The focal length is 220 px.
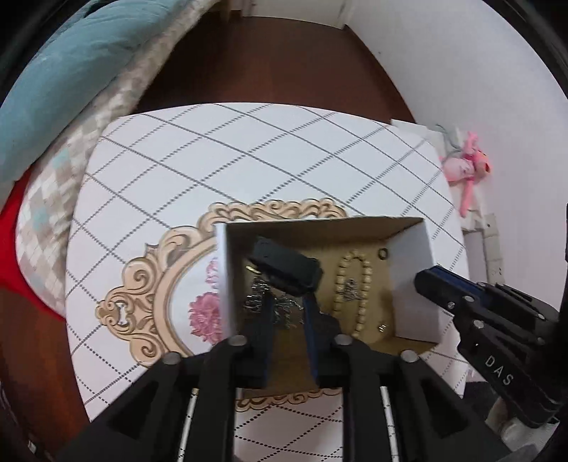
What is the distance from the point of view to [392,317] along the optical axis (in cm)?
21.5

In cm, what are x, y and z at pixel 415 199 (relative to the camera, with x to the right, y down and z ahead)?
(18.3, -5.9, 26.5)

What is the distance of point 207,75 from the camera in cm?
81.5

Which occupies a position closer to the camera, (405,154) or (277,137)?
(277,137)

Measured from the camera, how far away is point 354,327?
20.4 centimetres

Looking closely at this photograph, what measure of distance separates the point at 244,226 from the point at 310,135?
177 mm

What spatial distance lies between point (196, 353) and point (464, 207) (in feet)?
2.86

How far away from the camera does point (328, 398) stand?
0.601 feet

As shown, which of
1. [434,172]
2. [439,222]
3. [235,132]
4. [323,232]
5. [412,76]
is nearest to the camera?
[323,232]

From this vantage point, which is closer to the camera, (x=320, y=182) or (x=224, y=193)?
(x=224, y=193)

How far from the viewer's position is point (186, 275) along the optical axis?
191 mm

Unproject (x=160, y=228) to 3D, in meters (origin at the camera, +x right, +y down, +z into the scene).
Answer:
(-0.128, -0.013, 0.196)

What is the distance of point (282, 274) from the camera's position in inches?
6.48

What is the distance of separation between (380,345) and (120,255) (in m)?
0.29

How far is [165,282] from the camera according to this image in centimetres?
18.5

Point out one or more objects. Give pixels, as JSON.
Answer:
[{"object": "silver chain", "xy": [258, 291]}]

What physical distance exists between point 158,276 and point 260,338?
0.15 meters

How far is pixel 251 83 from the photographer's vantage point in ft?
2.75
